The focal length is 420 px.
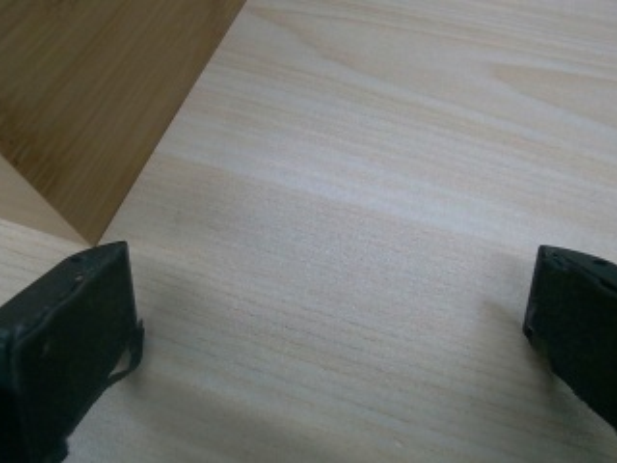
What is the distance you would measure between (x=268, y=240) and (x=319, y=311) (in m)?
0.023

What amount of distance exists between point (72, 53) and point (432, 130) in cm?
9.6

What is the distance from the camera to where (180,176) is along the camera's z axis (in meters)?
0.116

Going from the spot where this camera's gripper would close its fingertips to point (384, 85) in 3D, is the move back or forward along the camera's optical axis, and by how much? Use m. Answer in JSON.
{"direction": "forward", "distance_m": 0.023}

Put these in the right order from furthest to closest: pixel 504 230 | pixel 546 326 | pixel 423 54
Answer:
pixel 423 54
pixel 504 230
pixel 546 326

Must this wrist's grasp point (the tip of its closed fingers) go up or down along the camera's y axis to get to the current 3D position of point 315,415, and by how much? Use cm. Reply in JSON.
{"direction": "down", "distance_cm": 3.3}

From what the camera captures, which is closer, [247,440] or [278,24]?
[247,440]

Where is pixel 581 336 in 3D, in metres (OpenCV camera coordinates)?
(0.049, 0.019, 0.077)

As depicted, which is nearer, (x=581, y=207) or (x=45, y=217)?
(x=45, y=217)

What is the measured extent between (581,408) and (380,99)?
9.6 cm

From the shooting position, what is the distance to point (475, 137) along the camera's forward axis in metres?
0.127

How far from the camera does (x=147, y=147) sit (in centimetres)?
11.6

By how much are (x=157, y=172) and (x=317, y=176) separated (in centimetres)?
4.5

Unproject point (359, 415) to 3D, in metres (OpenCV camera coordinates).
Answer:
(0.011, 0.039, 0.090)

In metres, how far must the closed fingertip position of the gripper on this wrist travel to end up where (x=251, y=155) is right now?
0.036

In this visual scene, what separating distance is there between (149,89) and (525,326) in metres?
0.110

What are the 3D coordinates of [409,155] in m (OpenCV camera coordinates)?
(0.029, -0.022, 0.123)

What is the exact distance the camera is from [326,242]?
109mm

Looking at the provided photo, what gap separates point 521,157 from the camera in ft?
0.407

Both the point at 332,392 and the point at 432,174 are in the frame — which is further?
the point at 432,174

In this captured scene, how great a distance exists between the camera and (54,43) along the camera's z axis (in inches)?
2.95

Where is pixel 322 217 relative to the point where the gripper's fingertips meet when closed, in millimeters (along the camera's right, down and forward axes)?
(-1, -10, -1)

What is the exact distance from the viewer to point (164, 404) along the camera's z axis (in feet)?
0.292

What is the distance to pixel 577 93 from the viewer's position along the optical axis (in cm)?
13.7

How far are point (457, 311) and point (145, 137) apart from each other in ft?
0.305

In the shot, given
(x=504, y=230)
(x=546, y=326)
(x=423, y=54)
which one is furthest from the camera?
(x=423, y=54)

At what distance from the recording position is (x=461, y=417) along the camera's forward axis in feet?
0.297
